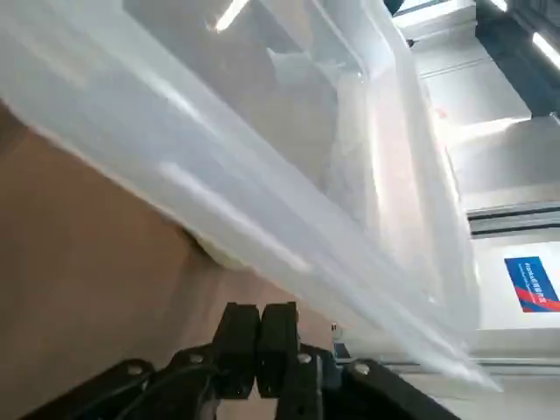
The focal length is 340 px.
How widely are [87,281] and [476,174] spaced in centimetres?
442.6

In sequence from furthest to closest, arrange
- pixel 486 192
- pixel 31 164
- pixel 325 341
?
1. pixel 486 192
2. pixel 325 341
3. pixel 31 164

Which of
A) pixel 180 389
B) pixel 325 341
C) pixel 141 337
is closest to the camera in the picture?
pixel 180 389

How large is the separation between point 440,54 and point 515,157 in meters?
1.980

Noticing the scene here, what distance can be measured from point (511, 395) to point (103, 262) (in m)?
3.864

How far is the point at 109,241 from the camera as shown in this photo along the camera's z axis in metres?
0.186

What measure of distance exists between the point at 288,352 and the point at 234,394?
0.024m

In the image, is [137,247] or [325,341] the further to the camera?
[325,341]

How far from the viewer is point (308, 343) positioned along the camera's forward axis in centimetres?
47.4

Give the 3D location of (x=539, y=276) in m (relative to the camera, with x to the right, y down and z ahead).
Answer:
(2.494, 0.607, 3.257)

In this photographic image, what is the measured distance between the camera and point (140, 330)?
0.197 m

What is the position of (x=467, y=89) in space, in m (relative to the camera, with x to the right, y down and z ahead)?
(2.436, -1.634, 4.421)

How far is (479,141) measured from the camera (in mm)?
4047

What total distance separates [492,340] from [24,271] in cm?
400.6

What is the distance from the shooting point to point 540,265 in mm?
3296

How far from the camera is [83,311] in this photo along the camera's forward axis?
0.165 meters

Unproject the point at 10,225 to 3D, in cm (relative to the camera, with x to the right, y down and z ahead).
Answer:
(-11.4, 0.5, 14.0)

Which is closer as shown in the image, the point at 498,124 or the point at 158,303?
the point at 158,303

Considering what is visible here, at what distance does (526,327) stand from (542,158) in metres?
1.837

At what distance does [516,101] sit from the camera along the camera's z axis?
4.088 m

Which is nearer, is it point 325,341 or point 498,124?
point 325,341

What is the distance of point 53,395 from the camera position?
147 mm

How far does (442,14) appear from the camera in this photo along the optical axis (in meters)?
4.660
